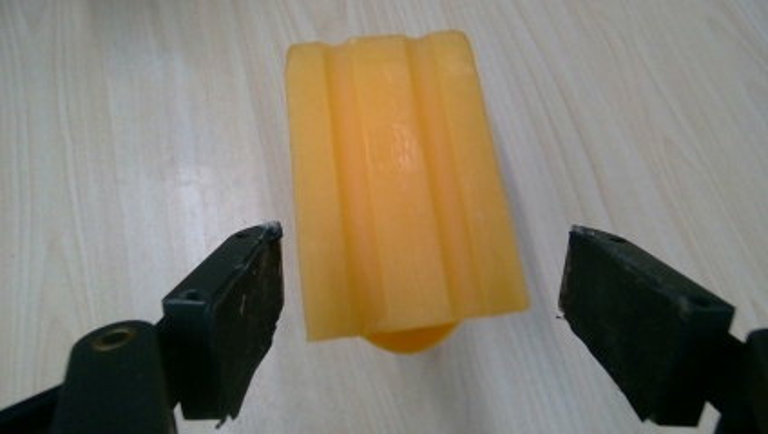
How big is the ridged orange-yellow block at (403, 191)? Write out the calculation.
Physical span ≈ 11.9 cm
Edges: (389, 37), (419, 350)
Apparent span = √((419 − 389)² + (350 − 37)²) = 314 px
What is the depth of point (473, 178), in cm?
13.5
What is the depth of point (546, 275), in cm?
21.3
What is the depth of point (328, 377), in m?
0.197
